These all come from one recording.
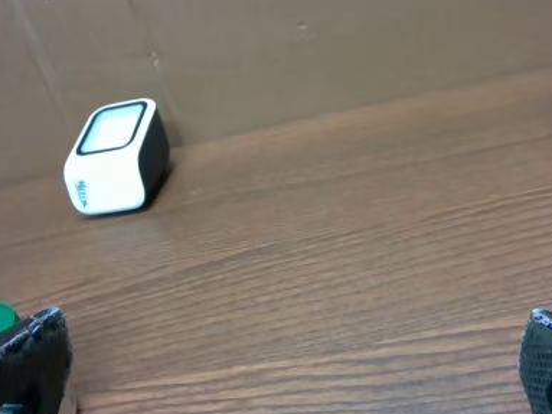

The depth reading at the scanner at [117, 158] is 49 centimetres.
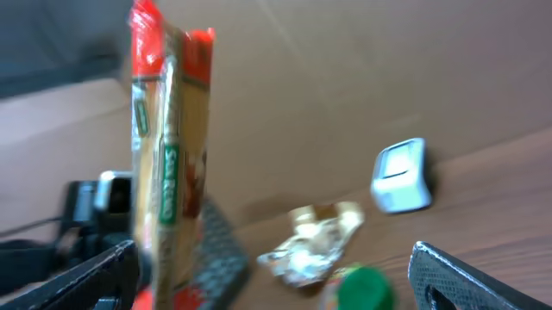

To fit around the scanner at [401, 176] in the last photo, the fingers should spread 9 centimetres.
